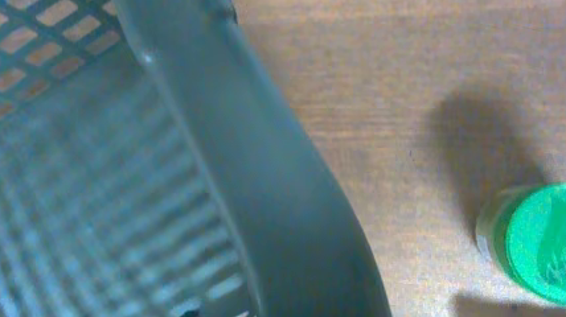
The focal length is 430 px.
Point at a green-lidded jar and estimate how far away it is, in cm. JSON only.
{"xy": [558, 230], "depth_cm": 22.9}
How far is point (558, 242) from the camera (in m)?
0.229
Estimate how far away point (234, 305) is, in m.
0.322
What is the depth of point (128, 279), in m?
0.346
